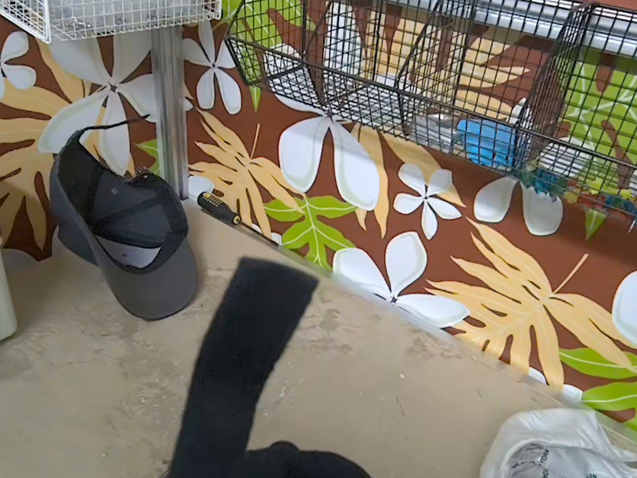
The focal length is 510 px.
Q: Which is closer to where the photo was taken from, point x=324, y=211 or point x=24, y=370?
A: Point x=24, y=370
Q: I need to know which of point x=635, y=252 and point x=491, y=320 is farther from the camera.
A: Point x=491, y=320
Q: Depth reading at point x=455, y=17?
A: 59.4 centimetres
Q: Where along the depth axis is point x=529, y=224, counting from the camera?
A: 63.1 centimetres
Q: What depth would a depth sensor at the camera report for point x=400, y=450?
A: 54.9 centimetres
